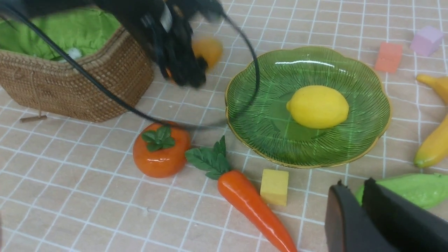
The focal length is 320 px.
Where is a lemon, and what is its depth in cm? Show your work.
Position in the image: (317, 104)
Endpoints: (286, 103), (348, 110)
Size in pixels = sqrt((348 - 286)**2 + (110 - 103)**2) = 62 px
Real size ~ 9.1 cm
Distance from the camera = focal length * real size / size in pixels = 320 * 9.1 / 62 = 47.0 cm
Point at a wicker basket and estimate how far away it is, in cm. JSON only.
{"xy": [42, 83], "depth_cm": 49.8}
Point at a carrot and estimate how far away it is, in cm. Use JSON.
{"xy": [237, 189], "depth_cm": 41.4}
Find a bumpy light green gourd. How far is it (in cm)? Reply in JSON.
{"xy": [422, 188], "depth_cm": 38.2}
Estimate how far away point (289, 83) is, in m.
0.57
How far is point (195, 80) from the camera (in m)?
0.42
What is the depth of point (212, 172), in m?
0.45
